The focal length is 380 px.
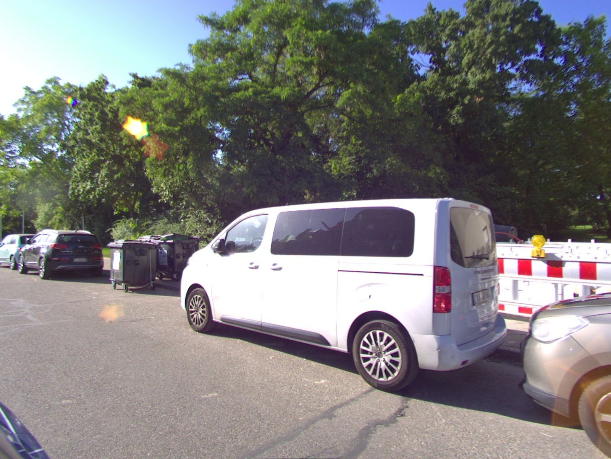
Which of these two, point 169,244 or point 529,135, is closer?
point 169,244

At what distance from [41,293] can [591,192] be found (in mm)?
25145

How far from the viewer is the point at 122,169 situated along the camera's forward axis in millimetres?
20025

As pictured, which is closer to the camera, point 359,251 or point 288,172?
point 359,251

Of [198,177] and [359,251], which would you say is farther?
[198,177]

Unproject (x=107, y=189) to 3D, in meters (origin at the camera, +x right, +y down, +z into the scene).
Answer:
(-10.09, -2.01, 19.51)

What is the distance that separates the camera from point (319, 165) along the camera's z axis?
15802mm

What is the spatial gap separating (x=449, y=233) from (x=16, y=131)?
3606cm

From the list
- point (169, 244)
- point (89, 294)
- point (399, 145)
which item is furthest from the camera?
point (399, 145)

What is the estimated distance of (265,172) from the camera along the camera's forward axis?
478 inches

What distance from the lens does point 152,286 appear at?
34.5ft

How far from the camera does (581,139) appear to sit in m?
21.6

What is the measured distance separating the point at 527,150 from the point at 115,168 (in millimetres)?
24184

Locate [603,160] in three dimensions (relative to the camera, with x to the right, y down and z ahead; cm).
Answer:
(1663, -376, 2114)

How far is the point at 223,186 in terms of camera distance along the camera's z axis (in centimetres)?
1281

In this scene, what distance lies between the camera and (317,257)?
171 inches

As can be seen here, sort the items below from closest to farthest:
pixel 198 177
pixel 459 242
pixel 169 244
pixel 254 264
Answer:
pixel 459 242 < pixel 254 264 < pixel 169 244 < pixel 198 177

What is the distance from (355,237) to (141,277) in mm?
8078

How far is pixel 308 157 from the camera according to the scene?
12617mm

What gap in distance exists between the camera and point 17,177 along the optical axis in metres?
31.2

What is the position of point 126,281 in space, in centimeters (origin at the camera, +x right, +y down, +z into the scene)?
(-473, 133, 1011)

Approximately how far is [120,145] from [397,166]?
13.1 meters

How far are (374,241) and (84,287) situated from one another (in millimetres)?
9918
